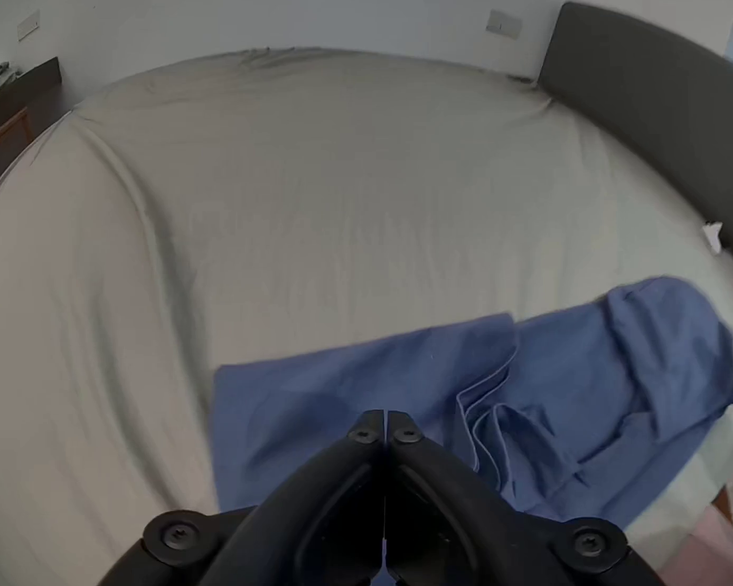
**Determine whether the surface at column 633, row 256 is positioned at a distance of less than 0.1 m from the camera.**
no

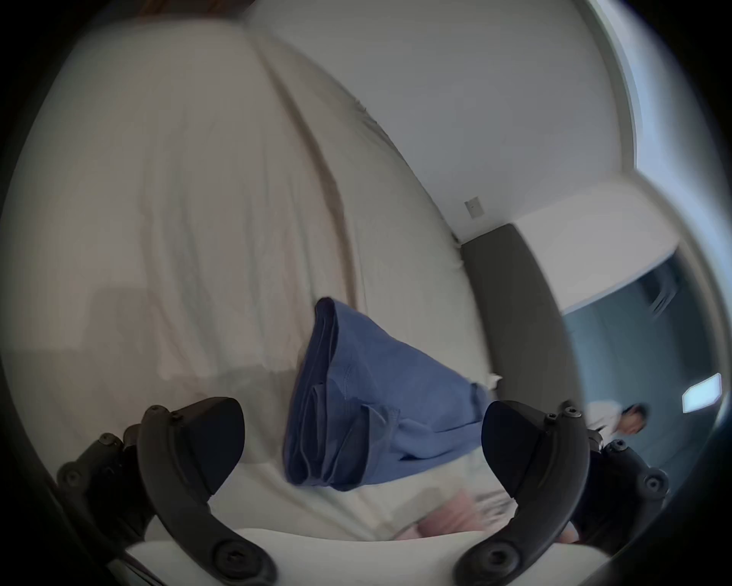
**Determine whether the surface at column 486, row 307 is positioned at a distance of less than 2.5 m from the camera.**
yes

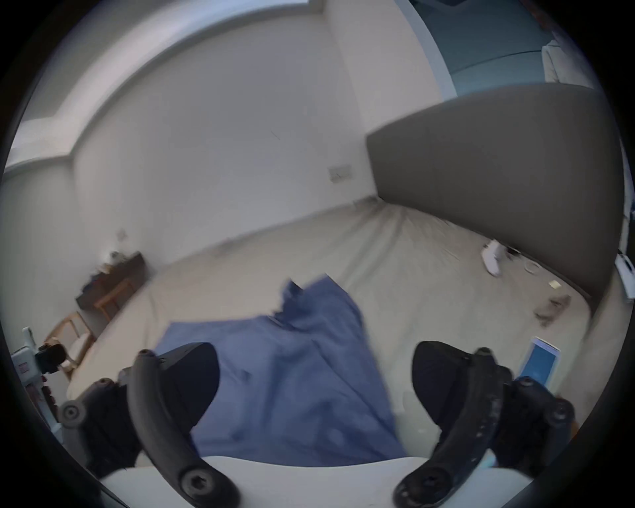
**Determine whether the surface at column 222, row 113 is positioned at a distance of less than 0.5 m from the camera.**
no

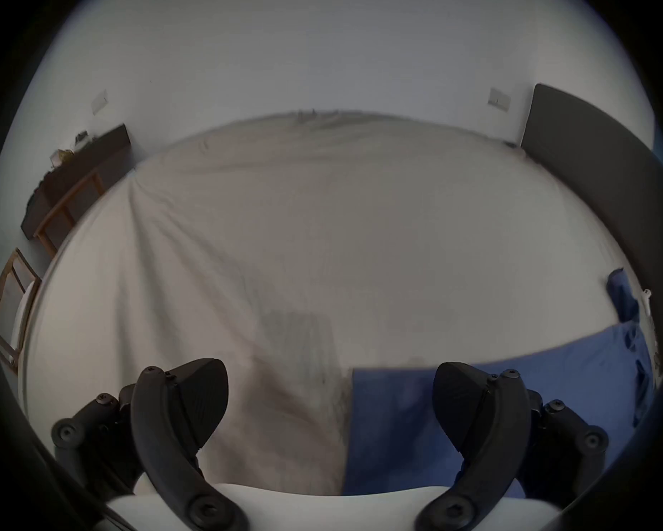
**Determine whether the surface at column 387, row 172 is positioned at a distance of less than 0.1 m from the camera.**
no

